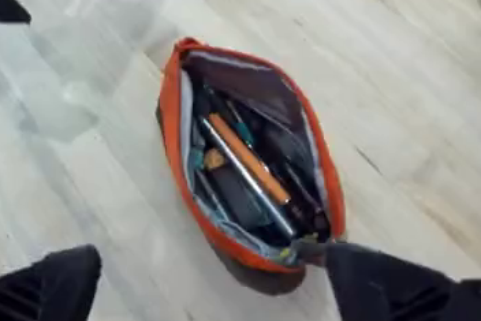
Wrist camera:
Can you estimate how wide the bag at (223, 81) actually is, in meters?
0.110 m
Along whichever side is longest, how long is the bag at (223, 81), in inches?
7.5 in
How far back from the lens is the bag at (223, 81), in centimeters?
42.3 cm
